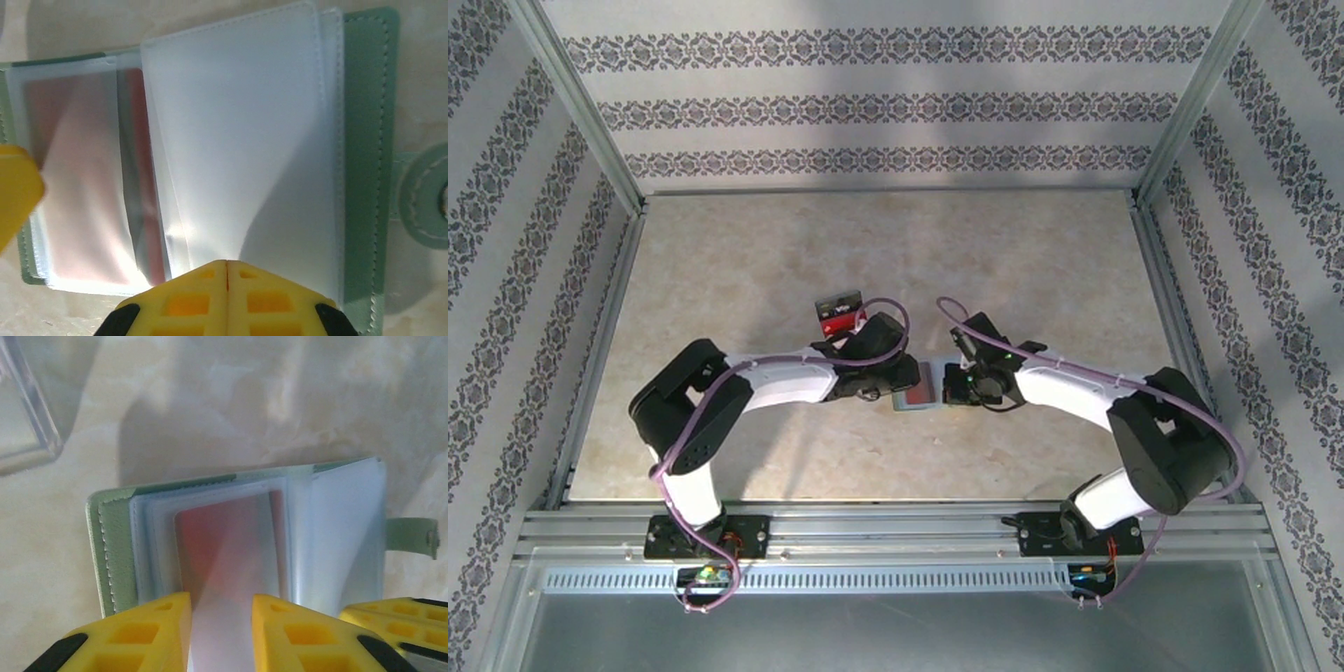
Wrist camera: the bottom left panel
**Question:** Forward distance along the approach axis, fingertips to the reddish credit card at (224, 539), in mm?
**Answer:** ~20 millimeters

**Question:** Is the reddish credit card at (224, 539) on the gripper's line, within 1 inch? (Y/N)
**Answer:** Y

